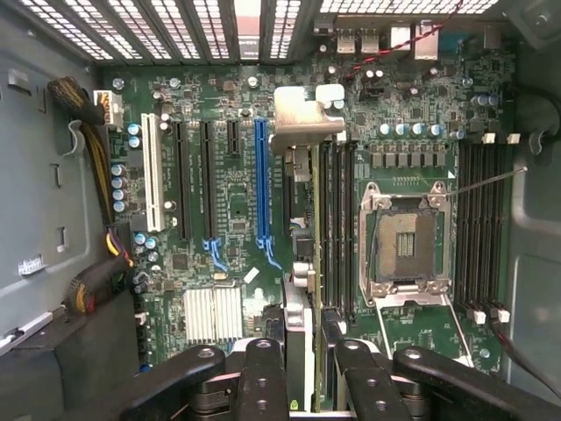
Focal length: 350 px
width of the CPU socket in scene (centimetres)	7.7
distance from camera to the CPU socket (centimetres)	28.0
